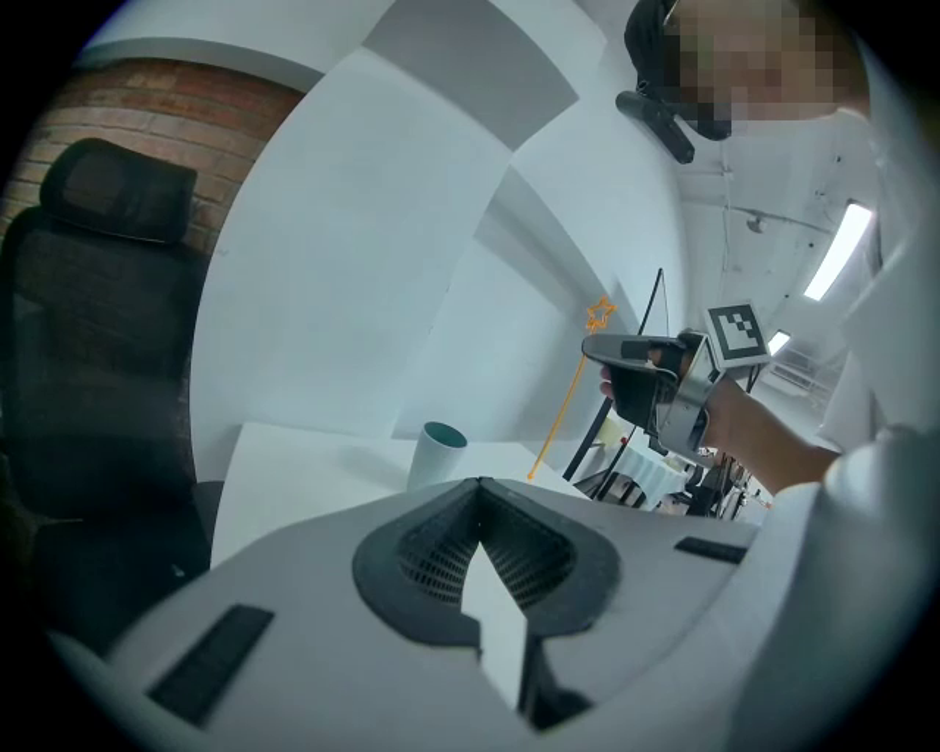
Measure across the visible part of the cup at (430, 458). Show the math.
True size ~ 6.2 cm
Edge pixels: (415, 453), (454, 466)
Size in the image = sqrt((454 - 415)**2 + (466 - 453)**2) = 41 px
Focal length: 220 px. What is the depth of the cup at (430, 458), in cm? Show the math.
Depth = focal length * true size / size in the image = 220 * 6.2 / 41 = 33.3 cm
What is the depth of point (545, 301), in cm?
82.6
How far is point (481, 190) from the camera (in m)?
0.371
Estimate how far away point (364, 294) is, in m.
0.343
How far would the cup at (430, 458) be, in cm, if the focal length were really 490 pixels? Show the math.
Depth = focal length * true size / size in the image = 490 * 6.2 / 41 = 74.1 cm
